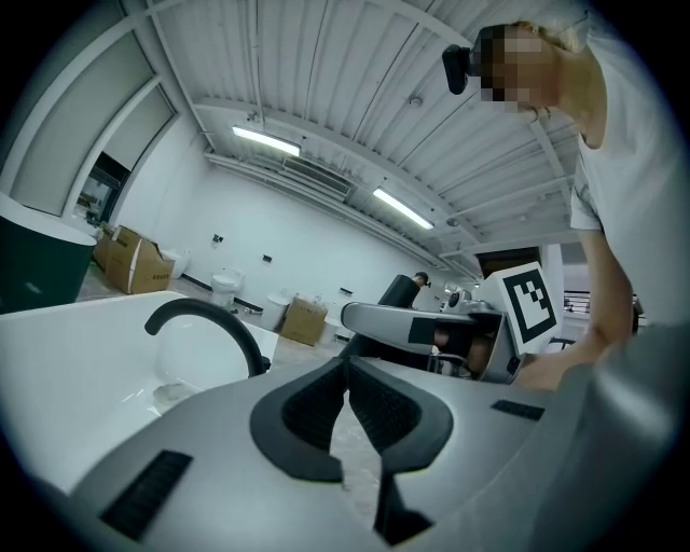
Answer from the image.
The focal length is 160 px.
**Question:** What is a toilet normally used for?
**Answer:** It is used for disposing of human waste by flushing it away.

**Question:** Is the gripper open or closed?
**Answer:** Slightly open, tips nearly touching

**Question:** Tell me which of the faucet near column 219, row 311 and point column 202, row 256 is more distant from the lens. Reply in plain English.
**Answer:** Point column 202, row 256 is more distant.

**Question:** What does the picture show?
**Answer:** A fisheye view over a gripper shows a white basin with a black curved faucet, a person in a white shirt on the right, and toilets and cardboard boxes along a white wall.

**Question:** Between point column 399, row 228 and the faucet near column 219, row 311, what's the distance? Reply in plain English.
**Answer:** Roughly 4.01 m.

